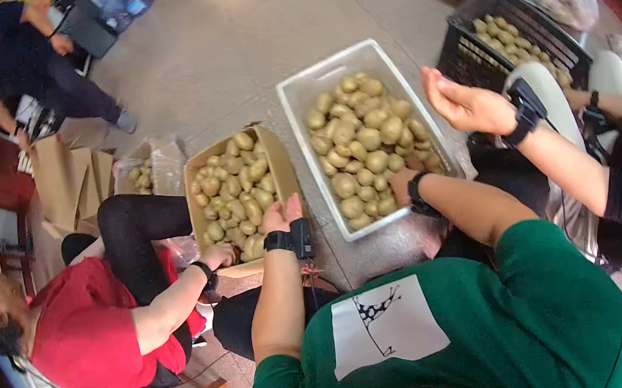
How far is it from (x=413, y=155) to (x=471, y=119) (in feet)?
1.282

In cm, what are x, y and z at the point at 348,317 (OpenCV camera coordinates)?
(4.4, 16.2, 31.4)

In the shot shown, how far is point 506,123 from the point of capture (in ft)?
0.814

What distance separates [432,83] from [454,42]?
56.1 cm

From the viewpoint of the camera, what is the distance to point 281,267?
44.9 centimetres

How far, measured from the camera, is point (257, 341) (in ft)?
1.289

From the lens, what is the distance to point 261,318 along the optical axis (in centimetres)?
41.3

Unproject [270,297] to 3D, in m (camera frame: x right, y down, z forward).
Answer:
(-0.074, 0.180, 0.429)

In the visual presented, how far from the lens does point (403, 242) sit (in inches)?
31.40

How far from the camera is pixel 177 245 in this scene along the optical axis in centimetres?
90.9

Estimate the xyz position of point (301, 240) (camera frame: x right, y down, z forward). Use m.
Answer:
(-0.017, 0.079, 0.444)

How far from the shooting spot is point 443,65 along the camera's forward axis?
771 millimetres

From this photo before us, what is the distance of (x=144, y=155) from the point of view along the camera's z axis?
961 mm

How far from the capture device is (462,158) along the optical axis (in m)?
0.778
